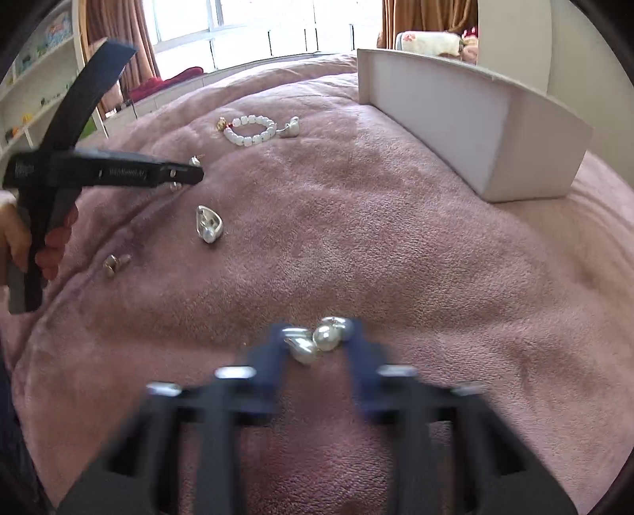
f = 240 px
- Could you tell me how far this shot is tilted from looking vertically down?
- around 36°
